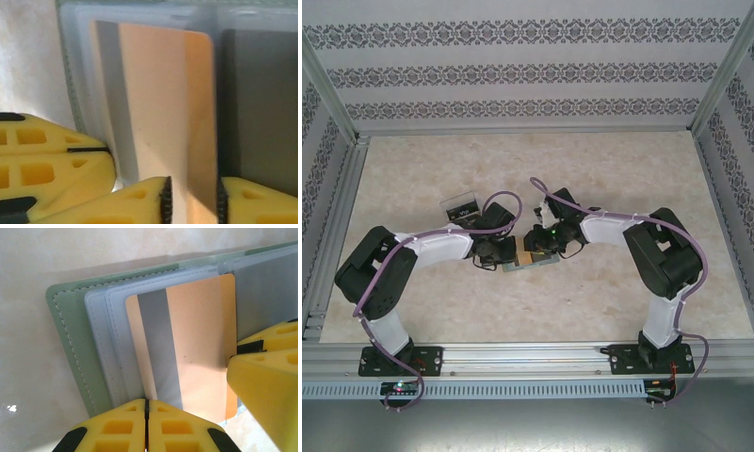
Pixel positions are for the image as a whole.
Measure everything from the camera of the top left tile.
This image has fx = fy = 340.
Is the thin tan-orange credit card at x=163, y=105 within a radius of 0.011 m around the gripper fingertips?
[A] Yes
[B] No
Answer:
B
